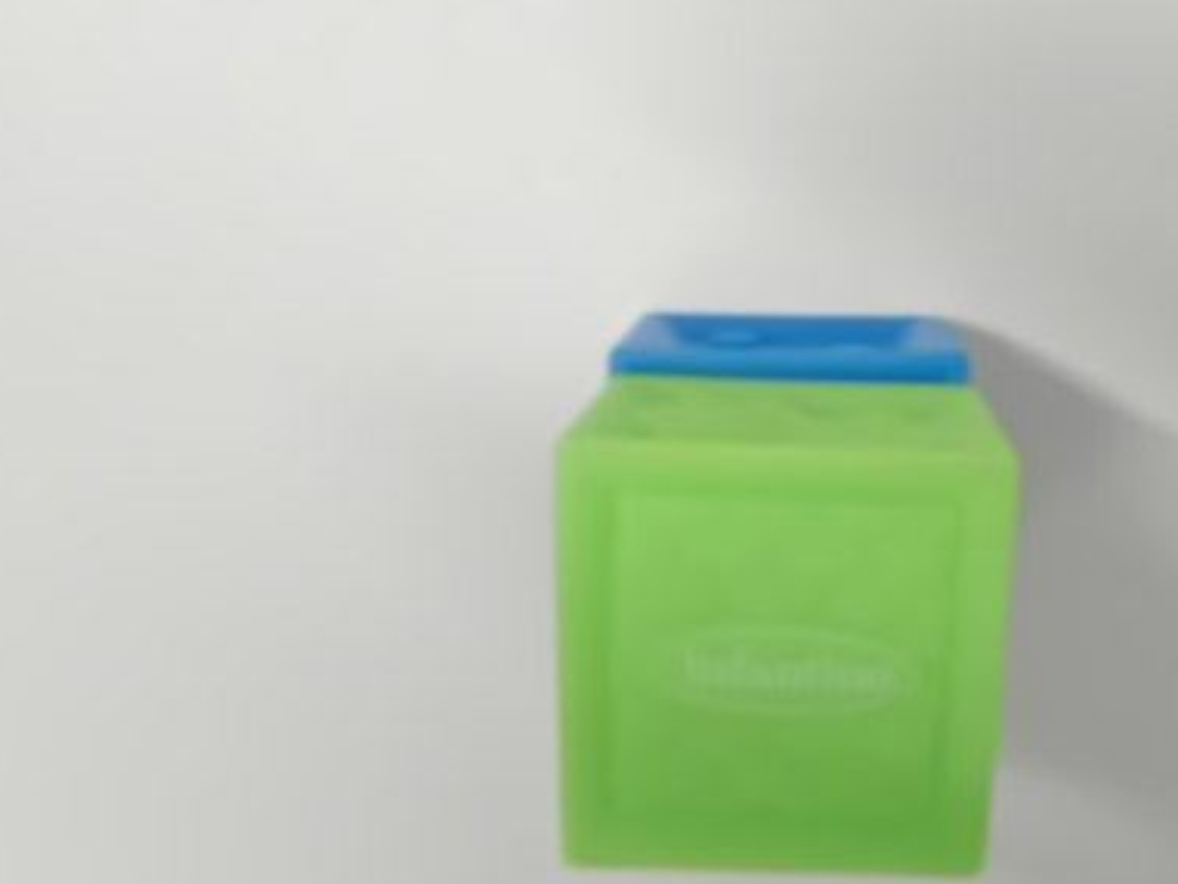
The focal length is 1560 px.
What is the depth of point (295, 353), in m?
0.28
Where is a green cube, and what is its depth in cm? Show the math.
Location: (783, 520)
Edges: (562, 591), (1007, 597)
Size in the image = sqrt((1007 - 562)^2 + (597 - 591)^2) = 445 px
Physical size: about 5.2 cm
Depth = focal length * physical size / size in the image = 1560 * 5.2 / 445 = 18.2 cm
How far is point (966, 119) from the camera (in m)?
0.27
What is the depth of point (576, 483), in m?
0.18
